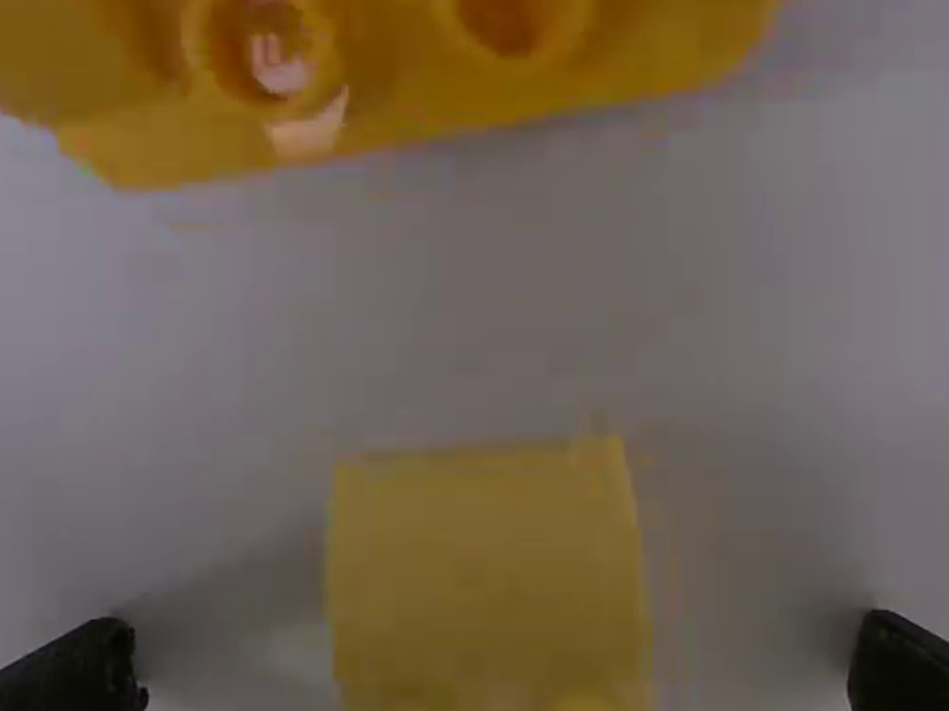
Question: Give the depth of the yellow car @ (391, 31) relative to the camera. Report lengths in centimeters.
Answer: 4.7

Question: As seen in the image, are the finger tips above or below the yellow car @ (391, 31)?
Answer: below

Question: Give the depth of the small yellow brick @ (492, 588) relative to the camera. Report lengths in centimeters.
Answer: 7.1

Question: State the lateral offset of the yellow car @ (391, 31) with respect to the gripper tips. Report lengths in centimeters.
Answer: left 0.7

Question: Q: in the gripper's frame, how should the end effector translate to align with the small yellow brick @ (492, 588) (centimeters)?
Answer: left 0.0 and up 2.4

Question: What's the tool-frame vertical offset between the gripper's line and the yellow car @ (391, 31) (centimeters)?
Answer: up 7.2

